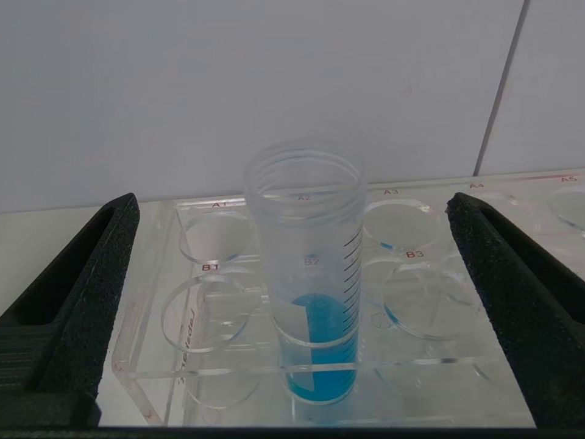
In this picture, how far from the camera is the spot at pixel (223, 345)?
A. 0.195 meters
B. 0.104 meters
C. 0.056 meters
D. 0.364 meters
A.
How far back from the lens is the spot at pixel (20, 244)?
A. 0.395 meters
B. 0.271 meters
B.
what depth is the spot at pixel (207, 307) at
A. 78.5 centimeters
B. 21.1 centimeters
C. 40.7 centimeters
B.
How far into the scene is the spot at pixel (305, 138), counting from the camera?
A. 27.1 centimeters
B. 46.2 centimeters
A.
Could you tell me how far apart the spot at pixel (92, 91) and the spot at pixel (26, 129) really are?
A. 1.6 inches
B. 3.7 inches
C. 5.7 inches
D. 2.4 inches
D.
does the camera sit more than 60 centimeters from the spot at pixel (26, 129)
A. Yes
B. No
B.
